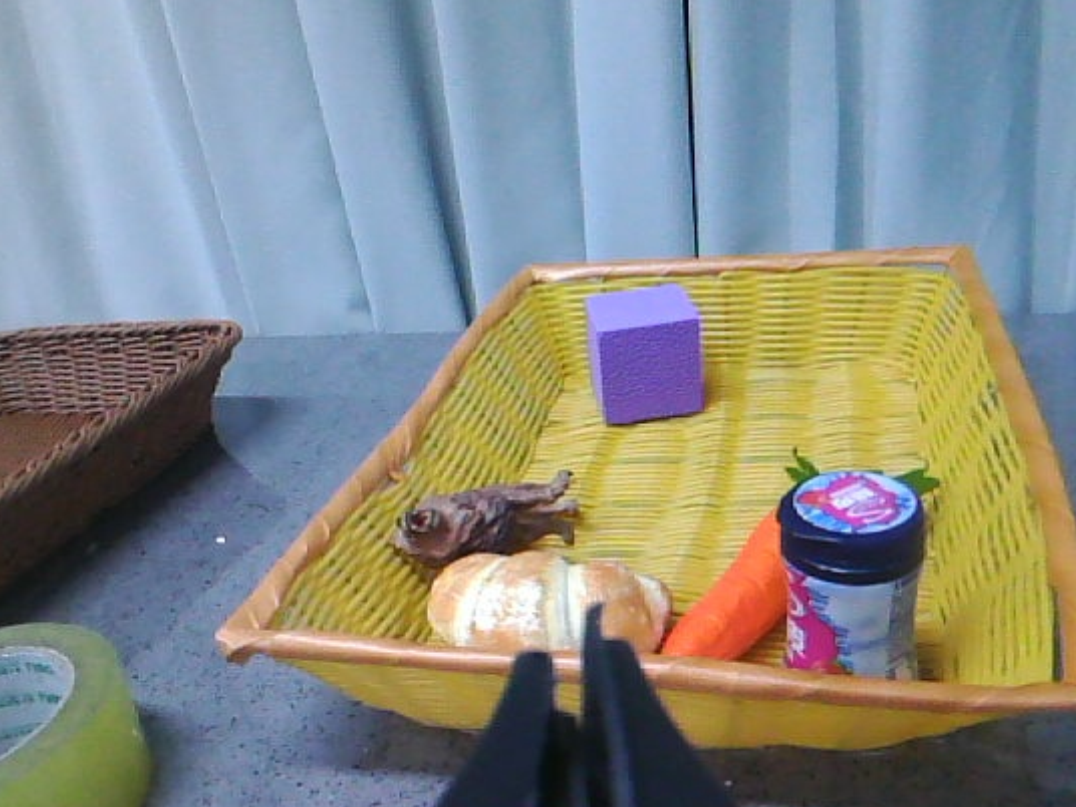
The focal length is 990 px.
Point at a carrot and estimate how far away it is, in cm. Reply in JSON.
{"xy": [729, 589], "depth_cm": 39.0}
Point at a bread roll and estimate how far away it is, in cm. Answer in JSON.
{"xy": [547, 603], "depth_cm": 35.8}
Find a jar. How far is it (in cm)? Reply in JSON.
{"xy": [850, 573], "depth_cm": 32.6}
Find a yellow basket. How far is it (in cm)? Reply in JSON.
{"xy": [725, 687], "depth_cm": 30.4}
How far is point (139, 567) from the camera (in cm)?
53.1
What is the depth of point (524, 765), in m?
0.086
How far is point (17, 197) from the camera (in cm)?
88.0
